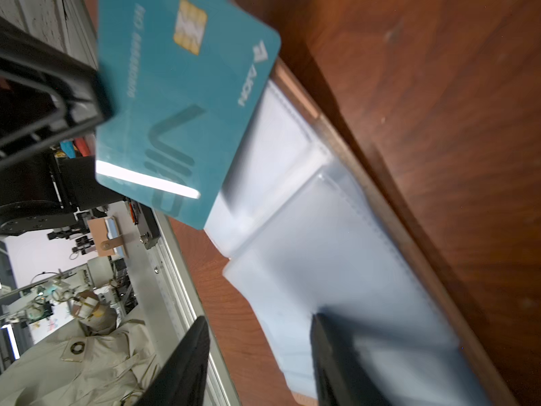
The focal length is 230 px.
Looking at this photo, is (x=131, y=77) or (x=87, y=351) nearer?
(x=131, y=77)

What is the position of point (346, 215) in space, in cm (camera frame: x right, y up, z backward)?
(2.4, -0.4, -7.5)

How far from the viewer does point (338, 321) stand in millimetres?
92

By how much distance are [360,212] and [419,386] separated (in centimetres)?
5.5

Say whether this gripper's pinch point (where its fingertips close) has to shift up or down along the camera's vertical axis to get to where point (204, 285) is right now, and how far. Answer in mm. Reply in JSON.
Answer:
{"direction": "down", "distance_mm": 22}

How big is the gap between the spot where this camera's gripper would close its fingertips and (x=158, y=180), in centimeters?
7.8

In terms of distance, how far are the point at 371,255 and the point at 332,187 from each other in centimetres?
2.3

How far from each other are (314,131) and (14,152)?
12.7 cm

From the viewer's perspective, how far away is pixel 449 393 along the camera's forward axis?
2.69 inches

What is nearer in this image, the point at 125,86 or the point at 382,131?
the point at 382,131

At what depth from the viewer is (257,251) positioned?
0.12 metres

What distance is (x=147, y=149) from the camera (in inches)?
3.80

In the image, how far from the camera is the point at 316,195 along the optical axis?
0.08 metres

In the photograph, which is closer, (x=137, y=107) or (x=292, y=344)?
(x=137, y=107)

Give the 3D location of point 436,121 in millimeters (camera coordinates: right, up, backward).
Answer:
(38, 18, -53)

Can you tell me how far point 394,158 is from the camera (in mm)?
62

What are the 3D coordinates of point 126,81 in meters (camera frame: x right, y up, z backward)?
(-0.053, 0.041, -0.082)

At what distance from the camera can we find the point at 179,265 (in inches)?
10.39

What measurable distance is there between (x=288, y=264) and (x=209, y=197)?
4.6 centimetres

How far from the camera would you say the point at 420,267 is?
0.07m

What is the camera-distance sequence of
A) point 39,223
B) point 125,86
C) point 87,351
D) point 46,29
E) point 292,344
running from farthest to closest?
point 87,351 > point 46,29 > point 39,223 > point 292,344 > point 125,86

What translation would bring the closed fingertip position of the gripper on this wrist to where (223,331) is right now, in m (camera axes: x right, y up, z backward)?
(-0.042, -0.060, -0.114)

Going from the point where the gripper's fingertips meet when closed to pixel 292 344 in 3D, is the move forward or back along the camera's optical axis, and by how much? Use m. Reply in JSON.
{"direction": "forward", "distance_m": 0.025}

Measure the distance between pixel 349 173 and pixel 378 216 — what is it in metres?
0.01

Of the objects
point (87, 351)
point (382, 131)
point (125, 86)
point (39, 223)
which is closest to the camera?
point (382, 131)

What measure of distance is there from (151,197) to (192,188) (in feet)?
0.08

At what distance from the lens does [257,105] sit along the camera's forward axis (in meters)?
0.08
